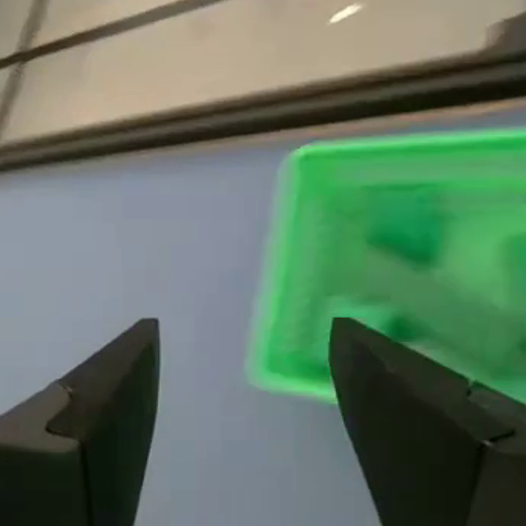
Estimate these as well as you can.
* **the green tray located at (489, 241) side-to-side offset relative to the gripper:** 123 mm to the right
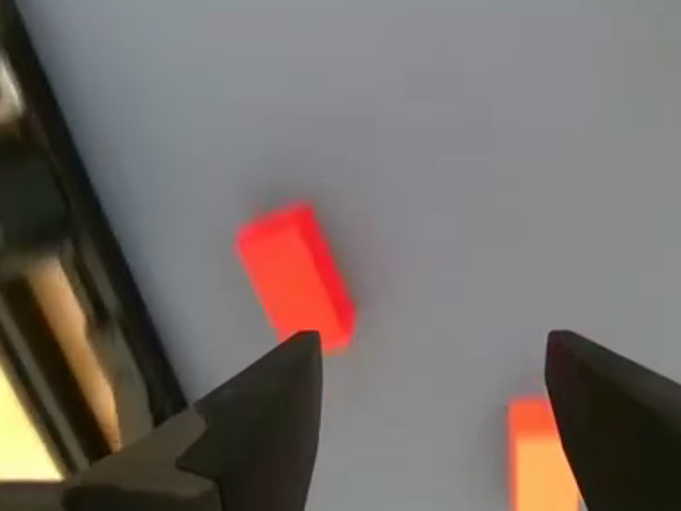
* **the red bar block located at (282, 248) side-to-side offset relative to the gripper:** 52 mm to the left
